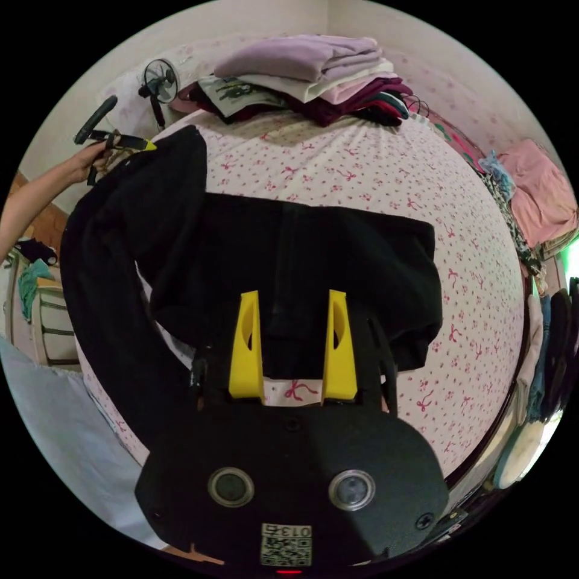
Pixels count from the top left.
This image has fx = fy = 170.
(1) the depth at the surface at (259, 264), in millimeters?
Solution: about 201 mm
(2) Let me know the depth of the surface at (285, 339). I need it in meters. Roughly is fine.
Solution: about 0.19 m
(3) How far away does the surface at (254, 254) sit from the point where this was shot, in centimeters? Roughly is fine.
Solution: about 20 cm
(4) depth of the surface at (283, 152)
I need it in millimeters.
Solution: about 267 mm
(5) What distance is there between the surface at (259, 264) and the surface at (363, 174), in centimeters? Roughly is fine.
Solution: about 27 cm
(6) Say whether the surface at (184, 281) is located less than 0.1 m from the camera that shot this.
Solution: no
